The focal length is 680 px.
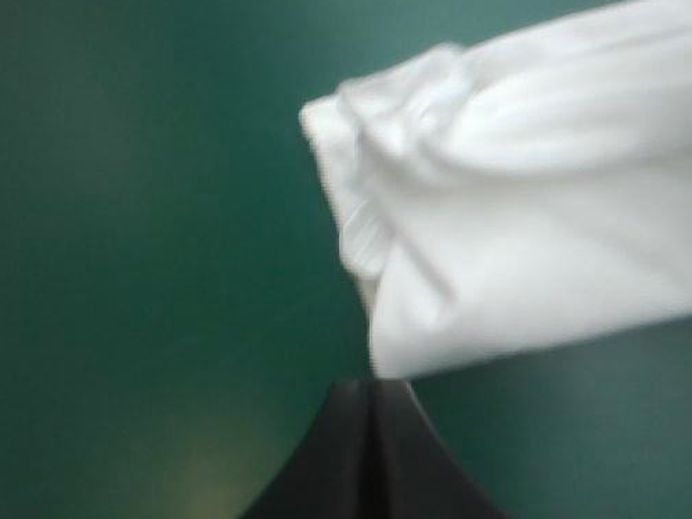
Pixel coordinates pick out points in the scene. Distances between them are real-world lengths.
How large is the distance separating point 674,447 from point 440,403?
0.325 feet

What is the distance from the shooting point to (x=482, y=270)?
30.0cm

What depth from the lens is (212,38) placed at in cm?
34.4

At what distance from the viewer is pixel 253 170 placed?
33.3 cm

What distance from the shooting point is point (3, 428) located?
1.145ft

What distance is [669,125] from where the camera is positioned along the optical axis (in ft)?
0.95

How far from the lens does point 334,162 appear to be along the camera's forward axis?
0.32 metres

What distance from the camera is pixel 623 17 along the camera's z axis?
0.30m

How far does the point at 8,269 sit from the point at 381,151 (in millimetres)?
197

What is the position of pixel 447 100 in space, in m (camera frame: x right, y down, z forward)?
(0.047, -0.073, 0.312)

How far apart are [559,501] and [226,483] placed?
0.494ft

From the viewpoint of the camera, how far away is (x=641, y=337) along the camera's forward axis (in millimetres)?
294

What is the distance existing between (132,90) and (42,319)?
123 millimetres

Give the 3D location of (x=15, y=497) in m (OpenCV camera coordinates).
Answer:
(-0.161, 0.117, 0.346)

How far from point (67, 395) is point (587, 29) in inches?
11.86

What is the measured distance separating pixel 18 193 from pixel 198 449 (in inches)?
6.25

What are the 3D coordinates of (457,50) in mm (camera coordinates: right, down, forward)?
(52, -98, 318)

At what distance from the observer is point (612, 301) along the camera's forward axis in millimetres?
293
